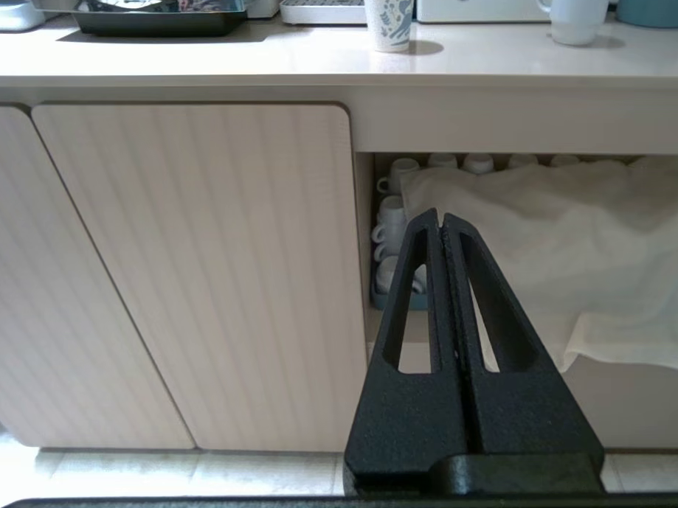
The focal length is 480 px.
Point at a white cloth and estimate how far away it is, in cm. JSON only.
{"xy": [639, 247], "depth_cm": 84.9}
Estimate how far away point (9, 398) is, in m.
1.01
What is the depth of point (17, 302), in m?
0.82
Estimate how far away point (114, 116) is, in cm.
60.9
